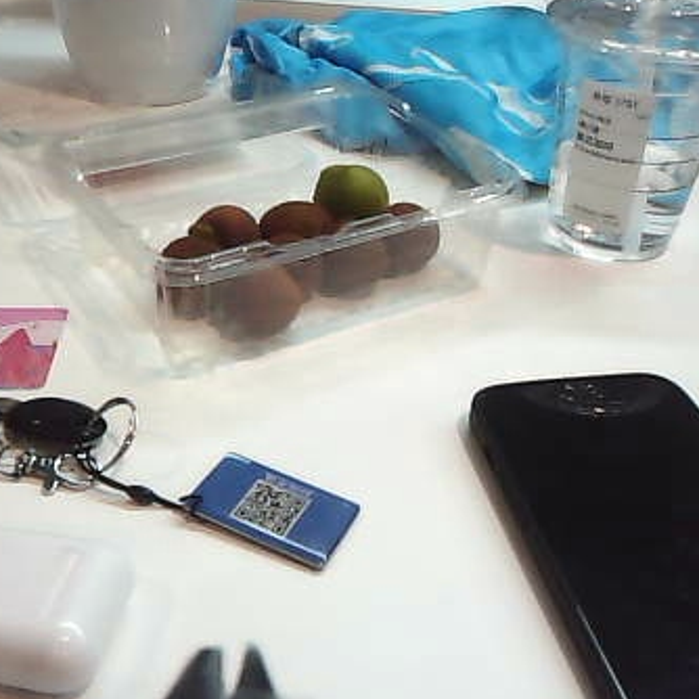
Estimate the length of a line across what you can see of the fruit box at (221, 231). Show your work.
Real span ≈ 21.3 cm
Edge pixels: (38, 259), (519, 187)
Apparent span = √((519 − 38)² + (259 − 187)²) = 486 px
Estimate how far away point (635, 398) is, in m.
0.340
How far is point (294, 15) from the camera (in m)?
0.725
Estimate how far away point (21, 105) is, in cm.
57.2
